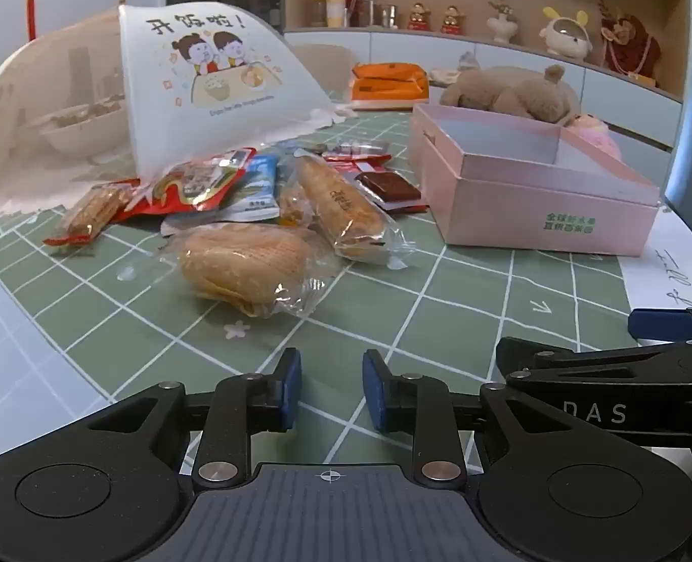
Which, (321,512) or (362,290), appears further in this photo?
(362,290)

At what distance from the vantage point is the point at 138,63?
32.8cm

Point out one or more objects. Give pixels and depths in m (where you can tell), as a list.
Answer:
- long bread (343, 204): 0.246 m
- mesh food cover (197, 68)
- biscuit pack (90, 214): 0.255 m
- brown bar (389, 186): 0.313 m
- red packet (191, 186): 0.271 m
- blue-white packet (252, 189): 0.284 m

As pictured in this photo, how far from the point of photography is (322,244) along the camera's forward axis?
252 mm

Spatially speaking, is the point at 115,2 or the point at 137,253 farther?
the point at 115,2

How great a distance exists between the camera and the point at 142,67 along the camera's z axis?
332 millimetres

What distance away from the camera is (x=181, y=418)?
0.269ft

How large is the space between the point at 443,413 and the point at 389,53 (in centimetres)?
152.0

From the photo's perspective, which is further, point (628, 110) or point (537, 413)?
point (628, 110)

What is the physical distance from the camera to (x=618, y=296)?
225mm

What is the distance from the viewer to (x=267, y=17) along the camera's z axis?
4.893 ft

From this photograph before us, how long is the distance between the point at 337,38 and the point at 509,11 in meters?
0.735

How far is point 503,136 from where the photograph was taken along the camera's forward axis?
1.310 feet

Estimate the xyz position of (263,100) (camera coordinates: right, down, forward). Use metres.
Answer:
(-0.111, -0.247, 0.469)

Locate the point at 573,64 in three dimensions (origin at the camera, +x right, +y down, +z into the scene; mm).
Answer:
(815, -751, 996)

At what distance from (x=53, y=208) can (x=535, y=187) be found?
17.73 inches

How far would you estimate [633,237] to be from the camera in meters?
0.257

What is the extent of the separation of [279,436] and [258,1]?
1965 mm
